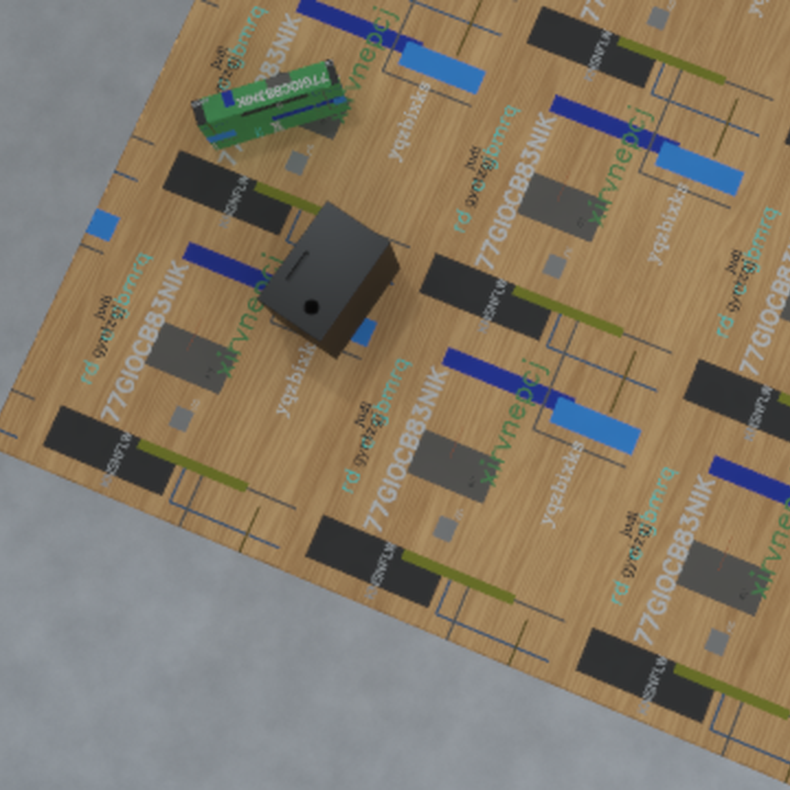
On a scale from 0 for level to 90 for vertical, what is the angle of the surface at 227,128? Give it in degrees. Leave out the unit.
89

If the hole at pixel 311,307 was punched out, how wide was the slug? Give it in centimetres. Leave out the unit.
1.1

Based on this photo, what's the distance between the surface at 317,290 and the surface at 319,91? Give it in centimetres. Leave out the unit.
15.8

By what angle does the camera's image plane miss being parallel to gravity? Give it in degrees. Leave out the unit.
80

